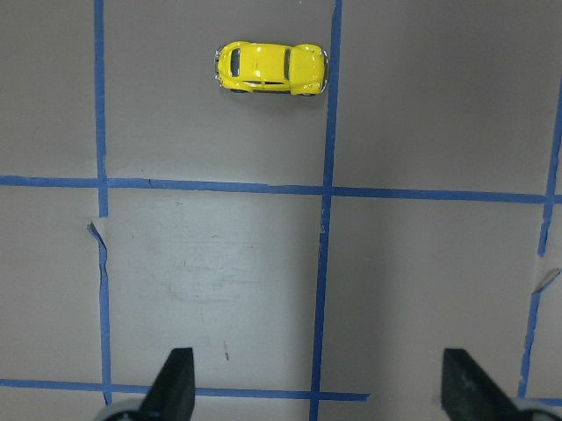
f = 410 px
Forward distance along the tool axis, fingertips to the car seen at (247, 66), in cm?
roughly 25.2 cm

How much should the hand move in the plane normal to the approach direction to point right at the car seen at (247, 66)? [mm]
49 mm left; 171 mm up

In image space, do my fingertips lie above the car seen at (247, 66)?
no

